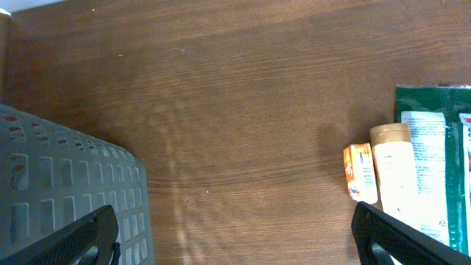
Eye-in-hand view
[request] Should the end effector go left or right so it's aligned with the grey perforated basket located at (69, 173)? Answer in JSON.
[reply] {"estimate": "left"}
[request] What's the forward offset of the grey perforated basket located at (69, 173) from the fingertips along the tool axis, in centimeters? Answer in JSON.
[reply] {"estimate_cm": 11}
